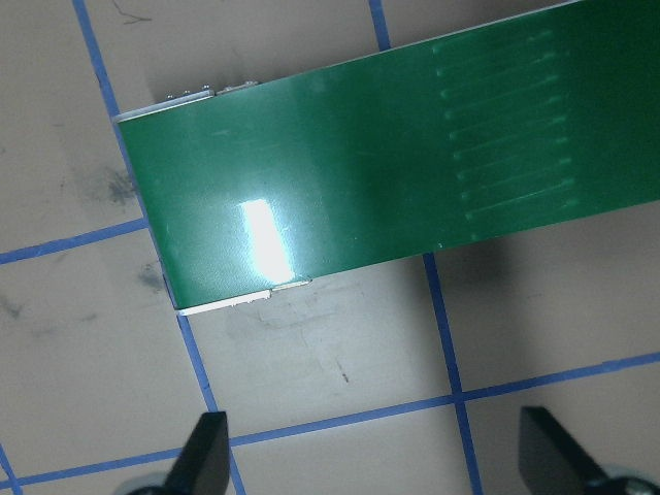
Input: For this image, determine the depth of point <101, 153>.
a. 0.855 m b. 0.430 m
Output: b
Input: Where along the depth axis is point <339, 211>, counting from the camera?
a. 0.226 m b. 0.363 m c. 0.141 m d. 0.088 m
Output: b
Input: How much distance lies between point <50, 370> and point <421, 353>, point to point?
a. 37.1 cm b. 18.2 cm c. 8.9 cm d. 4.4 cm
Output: a
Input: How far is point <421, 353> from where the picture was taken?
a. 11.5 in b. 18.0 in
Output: b
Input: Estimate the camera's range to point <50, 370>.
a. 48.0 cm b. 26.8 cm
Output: a
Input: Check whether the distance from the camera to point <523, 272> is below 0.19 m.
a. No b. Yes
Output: a
